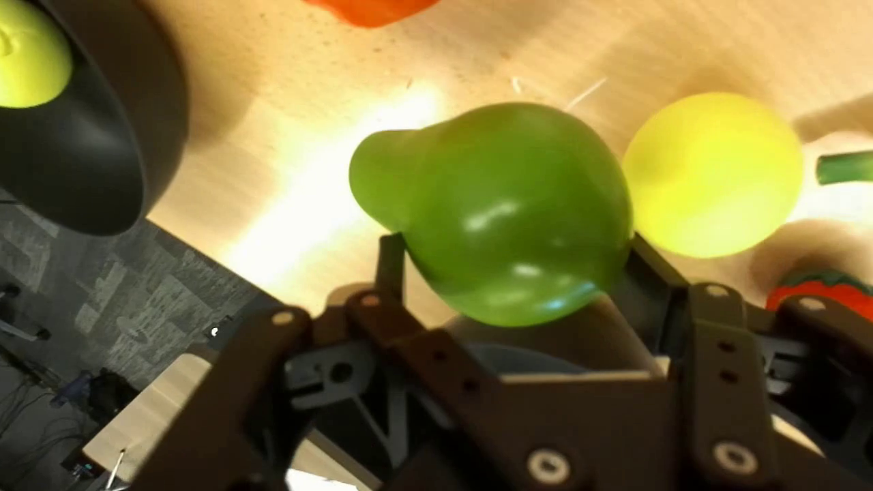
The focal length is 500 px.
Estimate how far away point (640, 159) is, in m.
0.186
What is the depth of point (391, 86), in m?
0.242
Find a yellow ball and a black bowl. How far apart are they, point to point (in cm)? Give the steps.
Yellow ball: pixel (713, 157), depth: about 16.7 cm
Black bowl: pixel (92, 144), depth: about 34.1 cm
Difference in the image plane: about 33.2 cm
Depth difference = 34.1 - 16.7 = 17.4 cm
Distance = sqrt(difference in the image plane^2 + depth difference^2) = sqrt(33.2^2 + 17.4^2) = 37.5 cm
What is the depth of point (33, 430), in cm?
327.1
